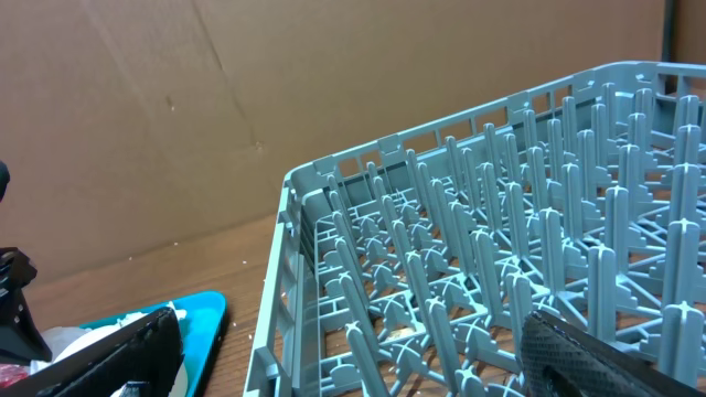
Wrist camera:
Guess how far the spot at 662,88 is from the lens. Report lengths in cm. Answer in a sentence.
From the lens, the spot at 662,88 is about 42.9cm away.
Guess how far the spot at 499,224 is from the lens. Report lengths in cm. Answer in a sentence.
From the lens, the spot at 499,224 is about 37.6cm away.
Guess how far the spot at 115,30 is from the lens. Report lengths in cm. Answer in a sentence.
From the lens, the spot at 115,30 is about 51.1cm away.
